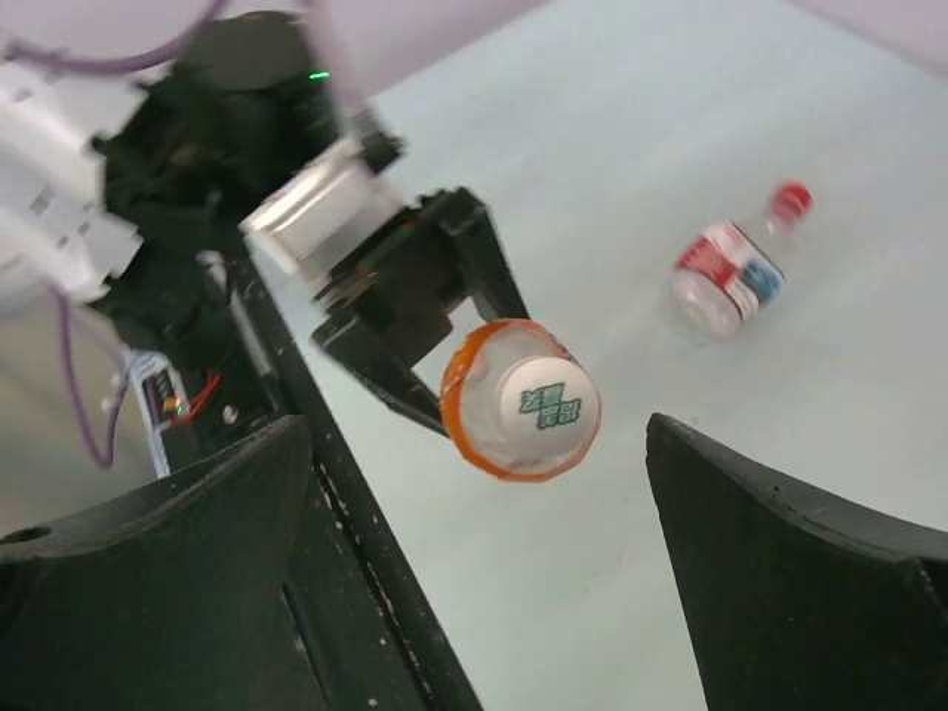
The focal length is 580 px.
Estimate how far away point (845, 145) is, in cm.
57.0
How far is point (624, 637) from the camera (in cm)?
39.2
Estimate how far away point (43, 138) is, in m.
0.308
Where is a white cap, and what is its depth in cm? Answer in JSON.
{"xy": [548, 399], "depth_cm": 17.9}
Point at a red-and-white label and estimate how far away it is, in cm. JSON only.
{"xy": [722, 255], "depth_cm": 47.7}
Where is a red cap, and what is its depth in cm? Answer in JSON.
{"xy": [791, 200], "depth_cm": 50.3}
